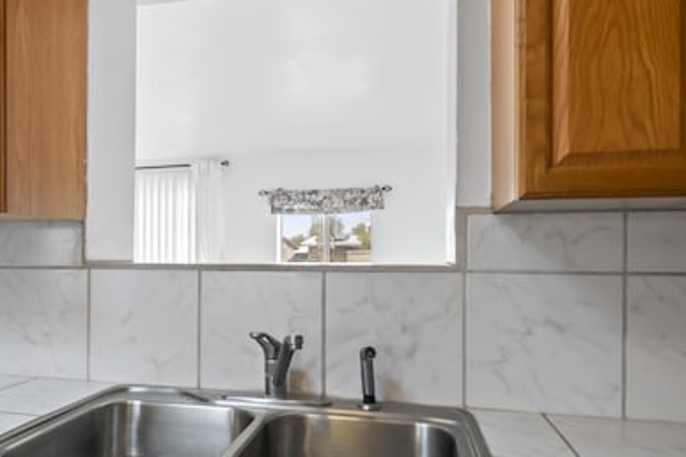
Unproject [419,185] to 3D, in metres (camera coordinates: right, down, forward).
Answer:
(0.67, -0.39, 5.03)

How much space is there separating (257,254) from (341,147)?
1.33 m

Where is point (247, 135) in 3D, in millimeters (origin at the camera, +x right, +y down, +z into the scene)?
(-819, -769, 4308)

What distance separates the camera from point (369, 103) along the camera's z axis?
3.65m

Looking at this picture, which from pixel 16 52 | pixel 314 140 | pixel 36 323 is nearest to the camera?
pixel 16 52

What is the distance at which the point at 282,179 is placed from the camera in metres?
5.04

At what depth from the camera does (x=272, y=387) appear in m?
1.19

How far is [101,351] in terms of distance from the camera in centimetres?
132

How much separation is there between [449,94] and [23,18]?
3.34ft

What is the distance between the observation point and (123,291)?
1325 mm

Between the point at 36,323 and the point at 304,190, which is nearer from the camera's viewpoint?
the point at 36,323

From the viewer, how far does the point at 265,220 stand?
5039mm

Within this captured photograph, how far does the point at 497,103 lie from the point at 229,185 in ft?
13.5

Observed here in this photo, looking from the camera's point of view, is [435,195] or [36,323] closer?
[36,323]

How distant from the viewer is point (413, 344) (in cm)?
124

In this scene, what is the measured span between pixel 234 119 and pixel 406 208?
1.92m

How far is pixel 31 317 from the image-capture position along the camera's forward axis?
53.0 inches

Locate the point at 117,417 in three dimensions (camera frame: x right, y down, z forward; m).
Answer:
(-0.55, 0.46, 1.18)

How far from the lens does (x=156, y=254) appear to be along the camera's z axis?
5074 millimetres

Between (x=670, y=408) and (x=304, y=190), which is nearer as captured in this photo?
(x=670, y=408)

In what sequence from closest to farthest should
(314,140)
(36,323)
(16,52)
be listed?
(16,52) < (36,323) < (314,140)

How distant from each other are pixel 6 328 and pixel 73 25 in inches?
33.8

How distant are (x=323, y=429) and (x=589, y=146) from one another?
75cm
